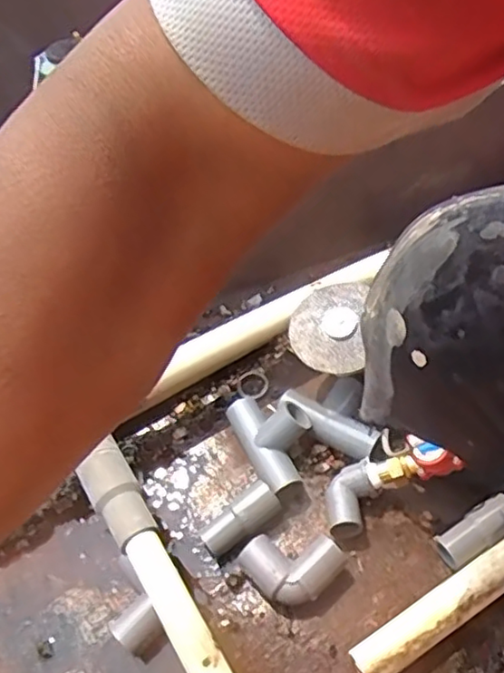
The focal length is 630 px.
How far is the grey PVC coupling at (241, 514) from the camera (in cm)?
55.8
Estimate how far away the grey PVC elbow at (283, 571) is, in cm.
52.8
